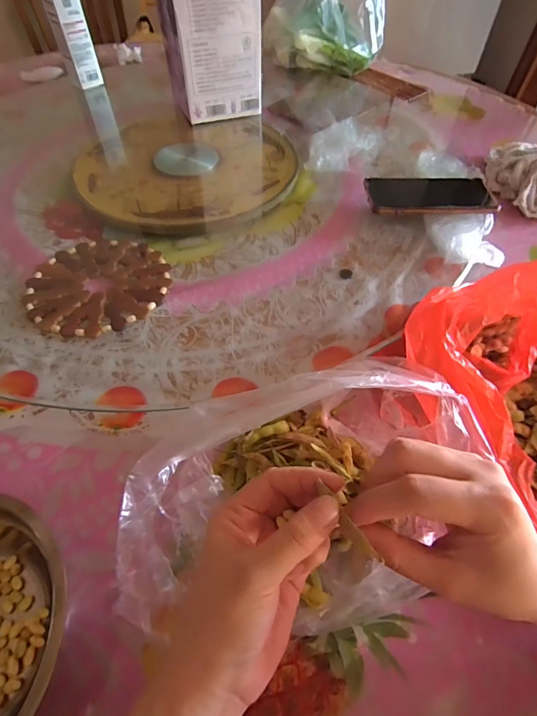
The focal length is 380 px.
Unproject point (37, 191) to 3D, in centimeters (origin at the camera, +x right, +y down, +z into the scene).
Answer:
(-33.3, -24.0, 54.4)

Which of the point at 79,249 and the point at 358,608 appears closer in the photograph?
the point at 358,608

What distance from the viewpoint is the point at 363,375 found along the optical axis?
0.27m

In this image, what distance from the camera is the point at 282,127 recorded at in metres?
0.66

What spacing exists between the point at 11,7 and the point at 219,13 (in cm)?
138.1

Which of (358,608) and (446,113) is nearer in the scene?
(358,608)

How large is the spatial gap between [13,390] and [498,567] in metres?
0.39

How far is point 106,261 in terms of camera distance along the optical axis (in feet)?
1.50

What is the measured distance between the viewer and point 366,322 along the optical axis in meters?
0.41

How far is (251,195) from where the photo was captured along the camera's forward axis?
0.52 m

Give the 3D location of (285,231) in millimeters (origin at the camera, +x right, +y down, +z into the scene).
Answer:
(22, -165, 490)

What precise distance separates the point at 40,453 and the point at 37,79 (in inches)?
33.41

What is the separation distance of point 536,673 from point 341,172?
596 mm

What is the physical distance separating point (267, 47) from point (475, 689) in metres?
1.06

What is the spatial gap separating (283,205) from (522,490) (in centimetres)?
42.5

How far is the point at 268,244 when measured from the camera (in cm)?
47.6

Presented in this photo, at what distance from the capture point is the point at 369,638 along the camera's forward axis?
10.18 inches

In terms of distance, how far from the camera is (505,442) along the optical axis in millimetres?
291

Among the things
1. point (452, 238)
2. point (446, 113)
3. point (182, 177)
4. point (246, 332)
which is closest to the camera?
point (246, 332)

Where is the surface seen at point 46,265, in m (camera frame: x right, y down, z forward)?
(-0.265, -0.110, 0.450)

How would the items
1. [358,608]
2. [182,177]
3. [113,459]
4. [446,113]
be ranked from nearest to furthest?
[358,608], [113,459], [182,177], [446,113]

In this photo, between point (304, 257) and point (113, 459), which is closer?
point (113, 459)

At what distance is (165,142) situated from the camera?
60.7 centimetres
